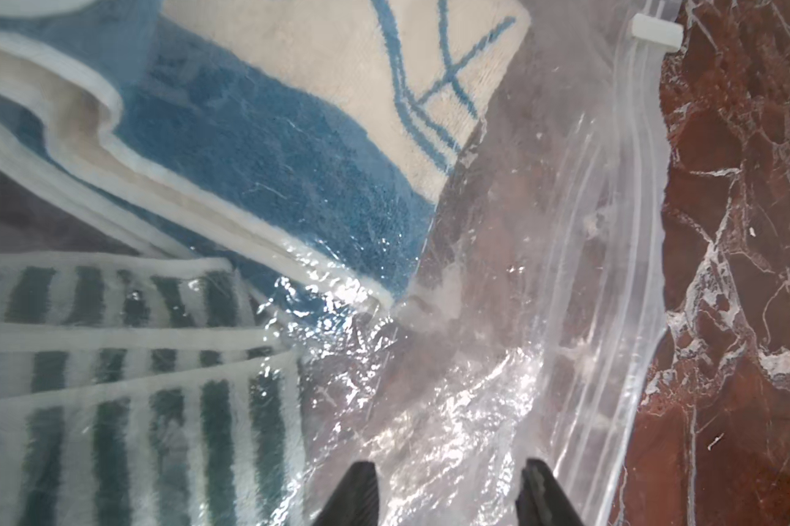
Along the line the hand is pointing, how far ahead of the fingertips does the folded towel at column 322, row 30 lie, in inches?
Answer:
Approximately 4.6 inches
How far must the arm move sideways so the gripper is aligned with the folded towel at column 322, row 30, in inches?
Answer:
Left by 1.9 inches
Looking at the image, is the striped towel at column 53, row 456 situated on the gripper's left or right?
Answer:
Left
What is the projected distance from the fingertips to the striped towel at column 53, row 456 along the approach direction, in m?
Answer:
Approximately 0.023 metres
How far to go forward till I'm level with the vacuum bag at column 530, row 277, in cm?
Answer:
Approximately 13.8 centimetres
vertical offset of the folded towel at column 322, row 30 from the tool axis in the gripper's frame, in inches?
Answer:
Up by 3.4 inches
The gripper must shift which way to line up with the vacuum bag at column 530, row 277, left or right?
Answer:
Right
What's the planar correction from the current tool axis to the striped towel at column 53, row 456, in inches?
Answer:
Left by 4.8 inches, down by 0.9 inches
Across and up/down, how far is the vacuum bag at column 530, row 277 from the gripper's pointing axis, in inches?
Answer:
Right by 1.8 inches, down by 1.2 inches
